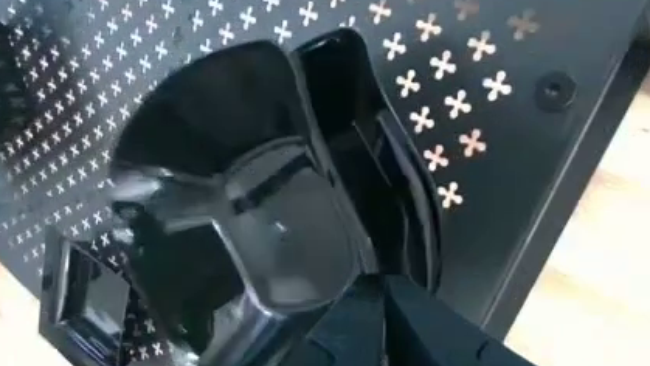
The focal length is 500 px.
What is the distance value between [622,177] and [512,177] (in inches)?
6.12

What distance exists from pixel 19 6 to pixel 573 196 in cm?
29.7

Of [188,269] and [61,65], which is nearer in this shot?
[188,269]

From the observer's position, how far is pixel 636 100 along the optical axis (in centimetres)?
24.2

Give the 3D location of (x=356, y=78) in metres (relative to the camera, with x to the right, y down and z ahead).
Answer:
(0.008, -0.027, 0.132)

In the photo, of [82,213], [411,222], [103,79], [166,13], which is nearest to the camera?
[411,222]

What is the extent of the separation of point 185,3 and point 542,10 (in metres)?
0.127

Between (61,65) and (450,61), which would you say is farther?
(61,65)

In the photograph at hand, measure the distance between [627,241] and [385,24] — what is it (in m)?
0.188

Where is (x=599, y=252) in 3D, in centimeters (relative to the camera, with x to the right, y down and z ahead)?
(14.5, 3.6, 25.8)

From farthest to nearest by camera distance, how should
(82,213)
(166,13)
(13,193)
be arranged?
1. (13,193)
2. (82,213)
3. (166,13)

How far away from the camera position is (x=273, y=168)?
0.124 meters

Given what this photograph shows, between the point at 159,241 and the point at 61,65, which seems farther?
the point at 61,65

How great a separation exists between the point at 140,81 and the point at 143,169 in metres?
0.089

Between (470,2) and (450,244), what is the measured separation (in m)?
0.065

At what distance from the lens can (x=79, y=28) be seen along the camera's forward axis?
0.747 ft

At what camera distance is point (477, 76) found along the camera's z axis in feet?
0.433

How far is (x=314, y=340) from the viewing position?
0.072 meters

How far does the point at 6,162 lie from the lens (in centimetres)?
28.2

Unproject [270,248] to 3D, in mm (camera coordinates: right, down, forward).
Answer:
(-13, 16, 123)

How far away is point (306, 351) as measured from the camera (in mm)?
69

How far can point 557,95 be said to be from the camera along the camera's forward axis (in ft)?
0.400

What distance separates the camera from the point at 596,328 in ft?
0.864
